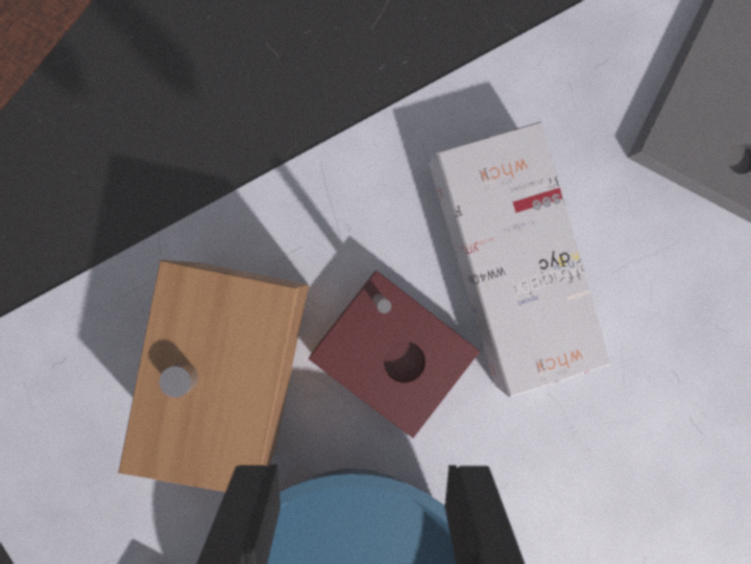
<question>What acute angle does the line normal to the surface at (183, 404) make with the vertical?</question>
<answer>0°</answer>
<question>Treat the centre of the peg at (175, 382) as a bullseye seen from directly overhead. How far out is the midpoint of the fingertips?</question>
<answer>2.7 inches</answer>
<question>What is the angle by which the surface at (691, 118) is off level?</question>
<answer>0°</answer>
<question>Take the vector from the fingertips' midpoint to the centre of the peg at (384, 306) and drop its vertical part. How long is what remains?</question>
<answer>1.5 inches</answer>
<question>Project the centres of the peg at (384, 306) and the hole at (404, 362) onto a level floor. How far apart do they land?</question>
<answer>1.2 inches</answer>
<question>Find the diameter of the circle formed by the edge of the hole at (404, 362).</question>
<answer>0.7 inches</answer>
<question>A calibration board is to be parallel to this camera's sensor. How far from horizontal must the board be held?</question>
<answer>3°</answer>
